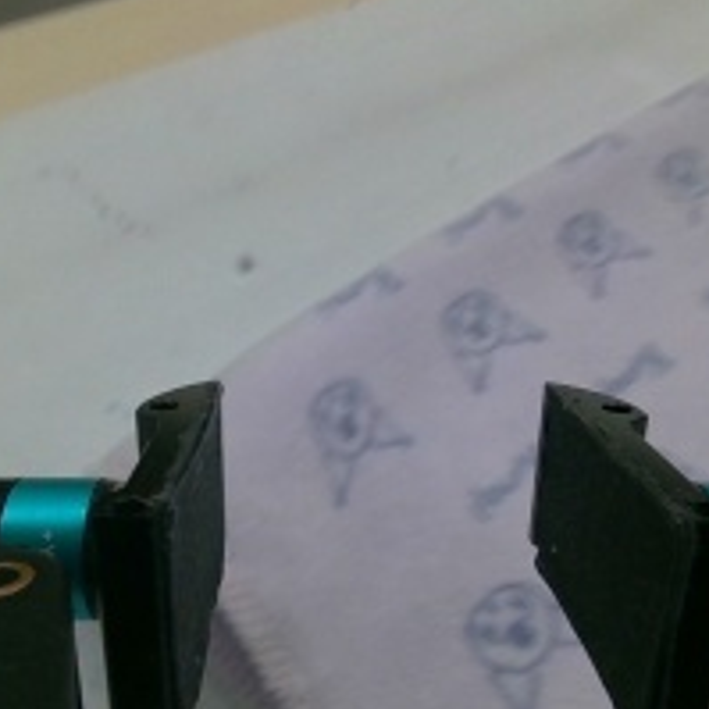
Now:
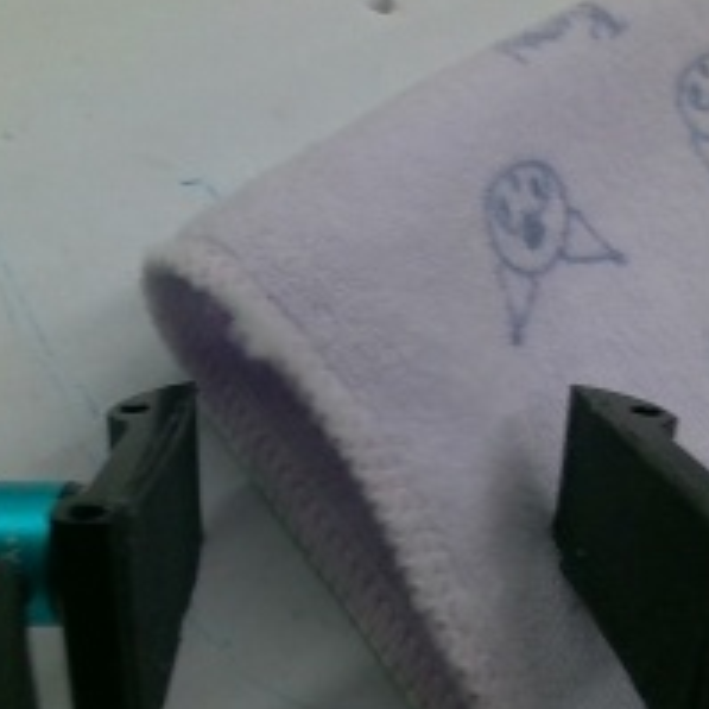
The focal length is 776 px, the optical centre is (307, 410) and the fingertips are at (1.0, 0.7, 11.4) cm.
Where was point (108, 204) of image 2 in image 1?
[56, 426]
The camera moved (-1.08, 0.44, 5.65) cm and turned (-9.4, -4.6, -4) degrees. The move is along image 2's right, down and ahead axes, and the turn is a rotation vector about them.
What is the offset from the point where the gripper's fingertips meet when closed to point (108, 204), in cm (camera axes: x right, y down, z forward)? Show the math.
Same point in image 1: (56, 426)
Lens distortion: small
Corrected for the turn = (56, 426) rotated by (9.4, 4.6, 4) degrees = (125, 284)
Parallax in y = 284 − 204 = 80 px
Pixels from centre = 284 − 410 = -126 px
Depth = (focal length × move down − pixels from centre × move ahead) / parallax = (776 × 0.44 − (-126) × 5.65) / 80 = (341.44 − (-711.9)) / 80 = 1053.34 / 80 = 13.2 cm
Right of the camera = (x − centre x) × depth / focal length = (108 − 307) × 13.2 / 776 = -3.4 cm
Down from the camera = (y − centre y) × depth / focal length = (204 − 410) × 13.2 / 776 = -3.5 cm
Offset = (right, down, depth) − fingertips = (-3.4, -3.5, 13.2) − (1.0, 0.7, 11.4) = (-4.4, -4.2, 1.8) cm
Between the fingers? no
